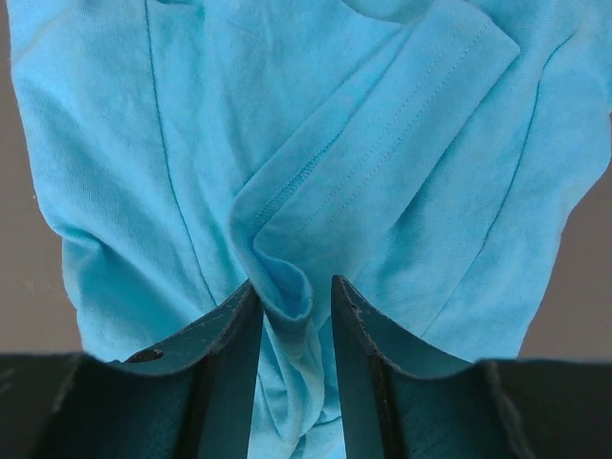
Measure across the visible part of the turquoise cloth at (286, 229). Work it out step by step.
Real size ~ 21.2 cm
Opposite edges: (54, 229), (561, 229)
Size in the image = 561 - 54 = 507 px
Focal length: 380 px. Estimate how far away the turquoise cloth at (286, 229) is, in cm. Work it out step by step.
Depth = focal length * real size / size in the image = 380 * 21.2 / 507 = 15.9 cm
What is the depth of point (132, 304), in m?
0.156
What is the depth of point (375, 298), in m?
0.162
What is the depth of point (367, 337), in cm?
8.7
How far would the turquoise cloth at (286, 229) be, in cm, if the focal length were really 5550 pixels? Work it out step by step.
Depth = focal length * real size / size in the image = 5550 * 21.2 / 507 = 232.1 cm
